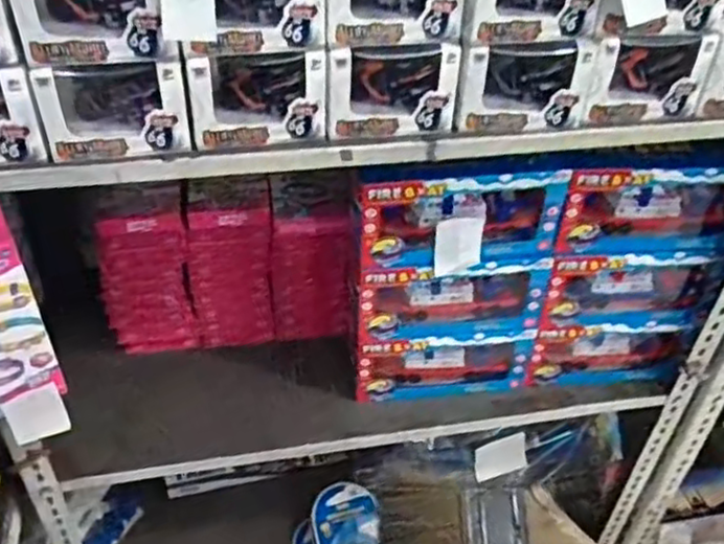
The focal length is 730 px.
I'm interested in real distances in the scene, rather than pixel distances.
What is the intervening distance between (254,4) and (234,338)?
24.98 inches

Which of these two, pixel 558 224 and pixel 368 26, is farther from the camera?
pixel 558 224

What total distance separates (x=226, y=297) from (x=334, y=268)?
0.168 metres

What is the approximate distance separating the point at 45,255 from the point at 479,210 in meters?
0.722

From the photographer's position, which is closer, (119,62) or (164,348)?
(119,62)

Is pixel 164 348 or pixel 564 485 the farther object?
pixel 564 485

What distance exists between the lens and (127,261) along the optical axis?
1.039 m

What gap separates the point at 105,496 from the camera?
1282 millimetres

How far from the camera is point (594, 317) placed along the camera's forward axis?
0.991 metres

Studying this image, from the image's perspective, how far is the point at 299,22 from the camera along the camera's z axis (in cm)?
61.1

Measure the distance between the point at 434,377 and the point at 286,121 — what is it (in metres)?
0.481

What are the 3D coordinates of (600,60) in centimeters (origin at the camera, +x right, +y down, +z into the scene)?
(22.0, -19.6, 67.6)

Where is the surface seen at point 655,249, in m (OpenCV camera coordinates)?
(0.366, -0.028, 0.913)

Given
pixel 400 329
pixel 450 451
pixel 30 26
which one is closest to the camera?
pixel 30 26

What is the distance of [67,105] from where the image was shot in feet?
2.040

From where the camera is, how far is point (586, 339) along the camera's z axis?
3.345ft

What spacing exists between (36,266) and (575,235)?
0.842m

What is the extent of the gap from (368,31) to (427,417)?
58.9cm

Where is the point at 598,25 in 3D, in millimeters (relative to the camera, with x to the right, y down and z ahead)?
(213, -222, 660)

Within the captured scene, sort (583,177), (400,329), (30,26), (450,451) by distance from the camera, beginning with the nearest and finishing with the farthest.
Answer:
(30,26) → (583,177) → (400,329) → (450,451)

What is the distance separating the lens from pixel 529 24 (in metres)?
0.647

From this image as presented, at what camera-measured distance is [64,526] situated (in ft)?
3.196

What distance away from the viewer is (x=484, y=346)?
3.291 feet
